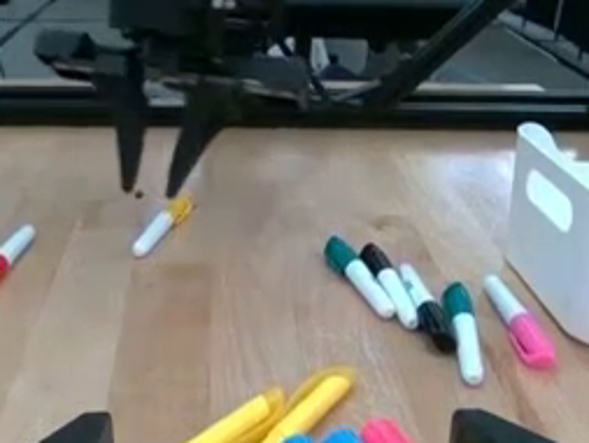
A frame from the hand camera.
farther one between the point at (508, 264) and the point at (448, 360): the point at (508, 264)
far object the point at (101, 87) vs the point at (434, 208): the point at (434, 208)
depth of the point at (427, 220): 56 centimeters
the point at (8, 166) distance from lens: 62 centimeters
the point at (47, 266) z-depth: 46 centimeters
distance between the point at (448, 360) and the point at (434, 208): 20 centimeters
